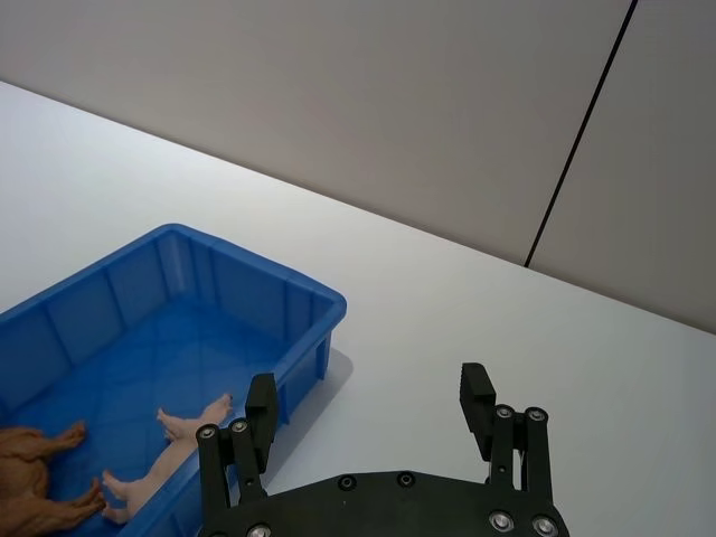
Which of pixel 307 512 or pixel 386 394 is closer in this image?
pixel 307 512

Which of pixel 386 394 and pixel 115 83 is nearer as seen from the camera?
pixel 386 394

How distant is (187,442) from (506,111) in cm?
39.6

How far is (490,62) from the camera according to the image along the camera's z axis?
41.4cm

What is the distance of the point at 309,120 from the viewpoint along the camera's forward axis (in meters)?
0.543

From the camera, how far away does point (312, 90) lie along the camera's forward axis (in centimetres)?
52.1

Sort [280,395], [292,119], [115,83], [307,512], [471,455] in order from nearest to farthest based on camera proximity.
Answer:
1. [307,512]
2. [280,395]
3. [471,455]
4. [292,119]
5. [115,83]

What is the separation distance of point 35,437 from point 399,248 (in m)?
0.353

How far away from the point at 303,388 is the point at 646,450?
0.856 feet

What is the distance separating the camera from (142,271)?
34.8cm

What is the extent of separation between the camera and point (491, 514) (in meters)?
0.101

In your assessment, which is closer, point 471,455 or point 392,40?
point 471,455

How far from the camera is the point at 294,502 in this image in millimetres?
106

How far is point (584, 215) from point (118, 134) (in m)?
0.618

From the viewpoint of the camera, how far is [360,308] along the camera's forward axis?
1.348 feet

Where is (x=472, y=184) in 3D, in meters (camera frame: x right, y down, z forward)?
(0.128, -0.093, 0.483)

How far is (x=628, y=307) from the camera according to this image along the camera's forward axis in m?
0.451

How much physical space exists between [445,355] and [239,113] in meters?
0.419

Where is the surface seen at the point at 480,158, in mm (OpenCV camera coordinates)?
(132, -117, 464)

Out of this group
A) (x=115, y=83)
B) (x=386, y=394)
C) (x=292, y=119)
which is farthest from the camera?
(x=115, y=83)

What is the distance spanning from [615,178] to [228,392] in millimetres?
391

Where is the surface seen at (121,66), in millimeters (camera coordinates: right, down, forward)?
(-338, -293, 631)

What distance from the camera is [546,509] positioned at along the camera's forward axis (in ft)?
0.333
